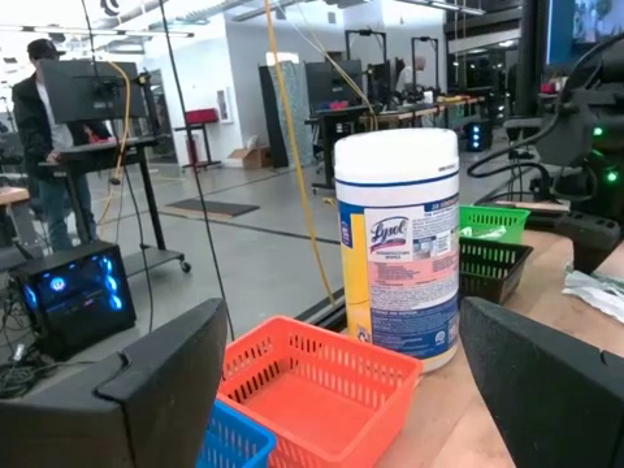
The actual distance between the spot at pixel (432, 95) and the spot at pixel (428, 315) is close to 479 centimeters.
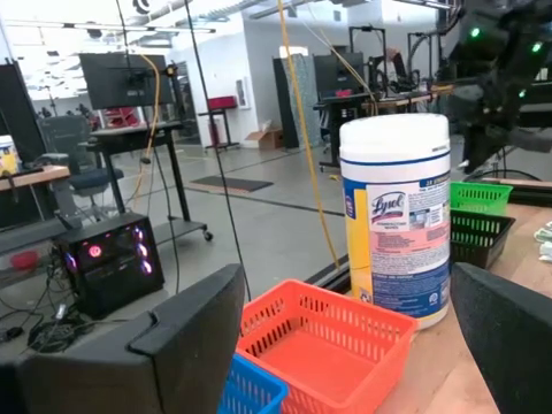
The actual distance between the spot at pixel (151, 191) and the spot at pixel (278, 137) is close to 262 centimeters.
